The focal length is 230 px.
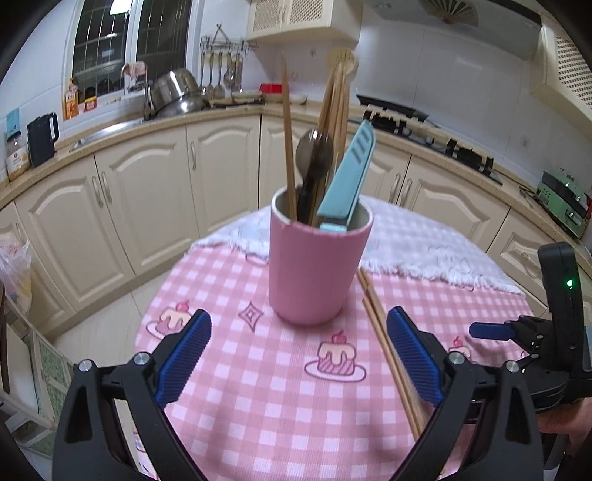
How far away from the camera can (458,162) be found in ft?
1.998

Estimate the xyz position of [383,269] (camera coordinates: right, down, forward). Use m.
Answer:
(0.110, 0.027, 0.277)

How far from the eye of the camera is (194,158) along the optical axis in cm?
93.4

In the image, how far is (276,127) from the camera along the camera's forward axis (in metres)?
1.048

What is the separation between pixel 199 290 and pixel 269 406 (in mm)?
141

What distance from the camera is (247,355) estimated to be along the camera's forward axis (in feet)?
0.591

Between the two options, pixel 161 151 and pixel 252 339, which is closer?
pixel 252 339

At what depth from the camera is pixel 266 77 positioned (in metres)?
1.476

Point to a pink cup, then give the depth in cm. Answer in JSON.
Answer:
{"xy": [317, 266], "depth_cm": 16.1}

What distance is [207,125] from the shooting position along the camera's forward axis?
2.907ft

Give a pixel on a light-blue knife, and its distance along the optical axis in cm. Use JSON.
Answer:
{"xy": [350, 174], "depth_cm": 18.8}

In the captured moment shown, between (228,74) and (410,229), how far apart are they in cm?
165.8

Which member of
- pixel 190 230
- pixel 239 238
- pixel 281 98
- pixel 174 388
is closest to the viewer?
pixel 174 388

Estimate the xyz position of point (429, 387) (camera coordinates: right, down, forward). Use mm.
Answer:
(49, 52, 63)

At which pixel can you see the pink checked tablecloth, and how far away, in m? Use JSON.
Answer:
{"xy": [259, 389], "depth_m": 0.157}

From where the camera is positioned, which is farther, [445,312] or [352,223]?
[445,312]

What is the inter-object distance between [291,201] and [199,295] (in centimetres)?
13.8

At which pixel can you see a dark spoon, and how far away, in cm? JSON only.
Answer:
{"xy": [313, 155], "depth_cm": 19.1}

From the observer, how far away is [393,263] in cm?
28.3

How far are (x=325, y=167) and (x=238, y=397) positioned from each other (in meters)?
0.208

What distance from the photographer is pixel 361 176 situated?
187 millimetres
